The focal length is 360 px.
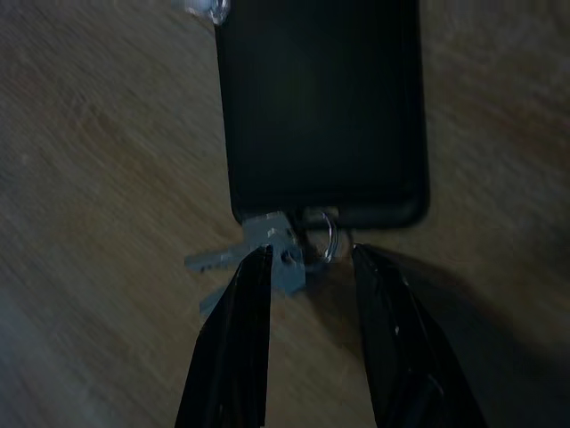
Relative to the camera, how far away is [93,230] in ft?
0.557

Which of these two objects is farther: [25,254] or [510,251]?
[25,254]

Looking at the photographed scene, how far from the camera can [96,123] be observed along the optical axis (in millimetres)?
156

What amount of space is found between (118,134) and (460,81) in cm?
12.9

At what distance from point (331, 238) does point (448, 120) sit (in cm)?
4.9

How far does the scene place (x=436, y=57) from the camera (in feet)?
0.296

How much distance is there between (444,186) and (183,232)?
0.313 ft

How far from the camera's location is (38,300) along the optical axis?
20.3 centimetres

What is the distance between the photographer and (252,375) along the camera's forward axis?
72 mm

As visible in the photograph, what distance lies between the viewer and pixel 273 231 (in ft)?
0.434

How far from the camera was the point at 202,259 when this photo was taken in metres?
0.137

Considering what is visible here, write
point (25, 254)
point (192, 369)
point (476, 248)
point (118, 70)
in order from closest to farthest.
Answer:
point (192, 369), point (476, 248), point (118, 70), point (25, 254)

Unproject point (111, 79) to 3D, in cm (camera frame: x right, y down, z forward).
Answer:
(-7.2, -5.7, 14.6)

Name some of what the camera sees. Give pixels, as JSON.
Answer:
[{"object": "black phone", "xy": [324, 106]}]

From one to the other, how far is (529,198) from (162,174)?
12.1 centimetres

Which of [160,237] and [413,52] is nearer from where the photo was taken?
[413,52]

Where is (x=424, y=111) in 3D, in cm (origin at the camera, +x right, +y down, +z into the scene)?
(3.6, -2.7, 9.2)

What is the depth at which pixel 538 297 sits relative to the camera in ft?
0.303
